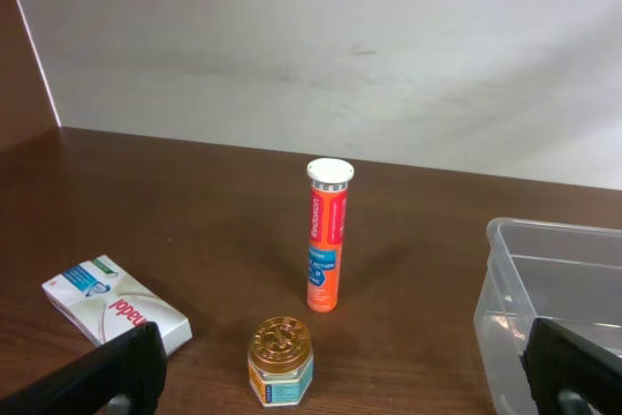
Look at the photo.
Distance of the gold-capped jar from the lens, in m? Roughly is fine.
roughly 0.24 m
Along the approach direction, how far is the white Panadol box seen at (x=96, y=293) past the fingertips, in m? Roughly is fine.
roughly 0.16 m
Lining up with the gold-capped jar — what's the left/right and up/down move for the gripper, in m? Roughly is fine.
left by 0.04 m and down by 0.11 m
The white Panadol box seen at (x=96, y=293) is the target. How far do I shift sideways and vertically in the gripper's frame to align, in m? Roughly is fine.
left by 0.20 m and down by 0.12 m
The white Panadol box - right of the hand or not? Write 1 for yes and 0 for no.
0
